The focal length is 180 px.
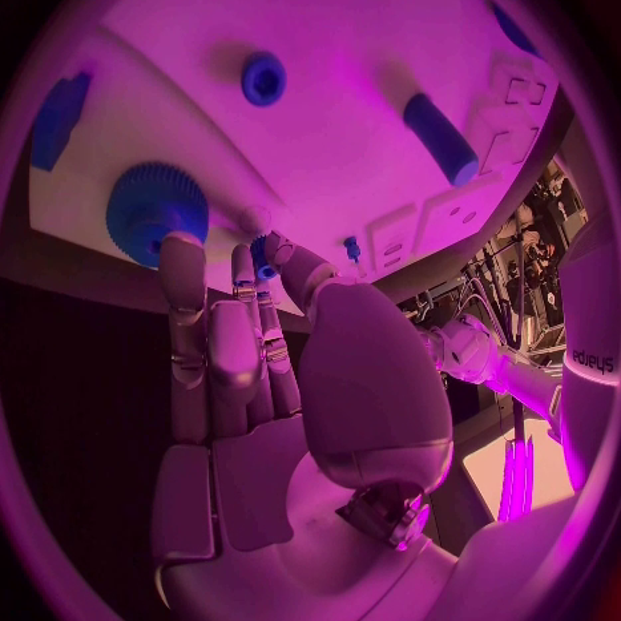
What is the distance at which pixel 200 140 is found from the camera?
57 millimetres

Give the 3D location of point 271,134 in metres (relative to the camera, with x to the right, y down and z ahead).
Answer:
(-0.016, -0.062, 0.063)

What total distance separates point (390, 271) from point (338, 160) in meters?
0.23

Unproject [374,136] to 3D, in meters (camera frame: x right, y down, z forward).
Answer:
(0.035, -0.074, 0.075)

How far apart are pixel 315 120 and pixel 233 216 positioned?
0.230 ft

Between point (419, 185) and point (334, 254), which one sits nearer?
point (419, 185)

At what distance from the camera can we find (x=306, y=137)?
0.227 ft

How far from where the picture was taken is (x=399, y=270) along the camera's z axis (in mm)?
303

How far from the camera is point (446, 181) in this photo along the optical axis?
123 mm

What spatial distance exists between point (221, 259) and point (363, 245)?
14.8 centimetres

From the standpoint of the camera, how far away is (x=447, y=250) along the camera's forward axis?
0.952ft

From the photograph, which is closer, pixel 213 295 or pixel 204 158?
pixel 204 158

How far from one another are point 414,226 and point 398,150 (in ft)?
0.35

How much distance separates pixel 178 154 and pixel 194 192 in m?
0.02

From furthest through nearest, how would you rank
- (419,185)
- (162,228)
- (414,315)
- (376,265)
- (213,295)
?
1. (414,315)
2. (376,265)
3. (213,295)
4. (419,185)
5. (162,228)

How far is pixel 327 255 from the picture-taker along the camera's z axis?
19.1cm

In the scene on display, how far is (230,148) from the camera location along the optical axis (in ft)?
0.22

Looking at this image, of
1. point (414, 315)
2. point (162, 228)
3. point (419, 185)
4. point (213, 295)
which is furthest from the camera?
point (414, 315)

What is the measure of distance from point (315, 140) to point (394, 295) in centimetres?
47.1

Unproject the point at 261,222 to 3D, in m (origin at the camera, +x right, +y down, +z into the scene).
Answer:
(-0.035, -0.050, 0.119)

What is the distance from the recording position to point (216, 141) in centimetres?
6.1

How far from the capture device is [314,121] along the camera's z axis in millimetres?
63

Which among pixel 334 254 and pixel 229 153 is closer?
pixel 229 153
